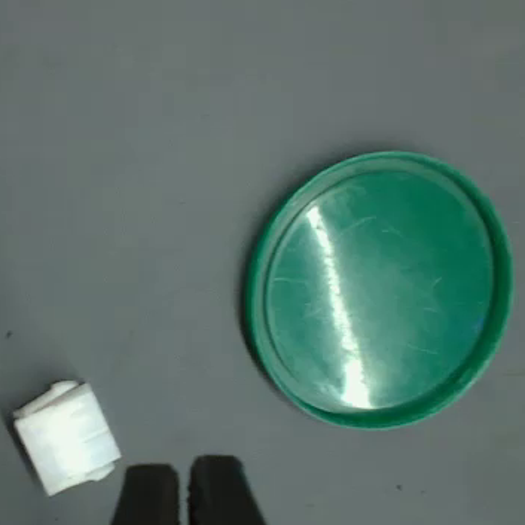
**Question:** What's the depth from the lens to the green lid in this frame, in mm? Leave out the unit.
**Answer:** 281

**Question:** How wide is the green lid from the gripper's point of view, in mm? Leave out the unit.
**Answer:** 85

